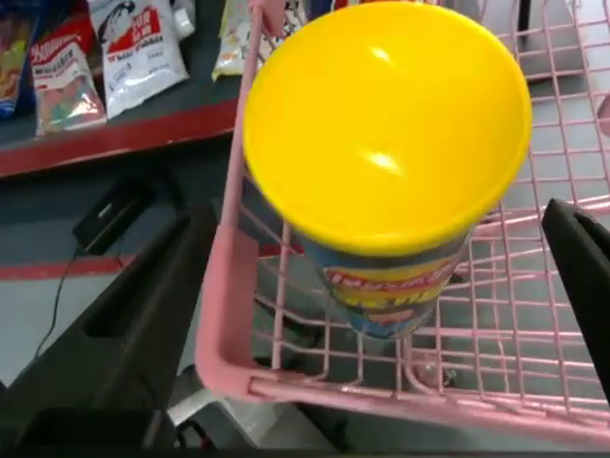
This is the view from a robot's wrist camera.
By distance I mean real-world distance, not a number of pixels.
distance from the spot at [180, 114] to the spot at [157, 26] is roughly 12.3 cm
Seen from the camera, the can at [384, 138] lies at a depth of 9.3 cm.
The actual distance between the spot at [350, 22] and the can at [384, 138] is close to 3.4 cm.
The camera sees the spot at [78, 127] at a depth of 63.4 cm.
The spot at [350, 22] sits 10.5 cm from the camera.
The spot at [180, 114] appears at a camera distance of 57.2 cm.
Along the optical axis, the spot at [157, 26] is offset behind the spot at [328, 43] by 47.4 cm.
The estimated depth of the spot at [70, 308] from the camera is 119.0 cm.
